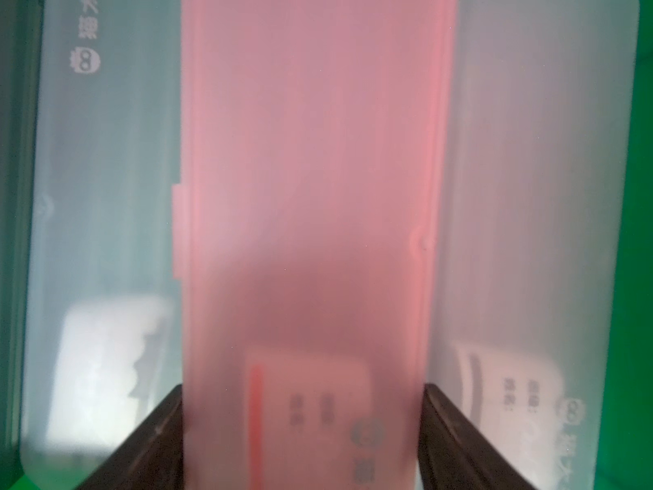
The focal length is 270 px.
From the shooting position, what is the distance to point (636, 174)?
0.109 m

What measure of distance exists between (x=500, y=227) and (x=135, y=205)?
14.1cm

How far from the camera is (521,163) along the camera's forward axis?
0.358 feet

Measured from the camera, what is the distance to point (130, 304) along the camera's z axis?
4.06 inches

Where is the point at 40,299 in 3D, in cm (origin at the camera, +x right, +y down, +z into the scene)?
(-10.8, 1.9, 9.8)

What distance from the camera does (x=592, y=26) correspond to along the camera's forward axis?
11.1 cm

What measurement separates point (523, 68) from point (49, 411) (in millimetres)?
218

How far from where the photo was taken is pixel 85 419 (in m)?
0.101

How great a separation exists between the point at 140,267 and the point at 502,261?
0.140m

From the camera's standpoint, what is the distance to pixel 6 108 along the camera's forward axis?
0.094m

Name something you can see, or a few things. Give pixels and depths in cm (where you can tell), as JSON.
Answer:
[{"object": "pencil case", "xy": [313, 169]}, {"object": "frosted cases", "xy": [101, 169], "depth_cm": 10.1}]

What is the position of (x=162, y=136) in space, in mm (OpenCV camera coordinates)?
(-64, -39, 104)

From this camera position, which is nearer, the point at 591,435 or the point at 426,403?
the point at 426,403

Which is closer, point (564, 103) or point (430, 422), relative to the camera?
point (430, 422)

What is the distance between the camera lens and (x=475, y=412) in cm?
10.7

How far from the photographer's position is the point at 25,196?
0.097 m

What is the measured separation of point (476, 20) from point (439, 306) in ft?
0.331
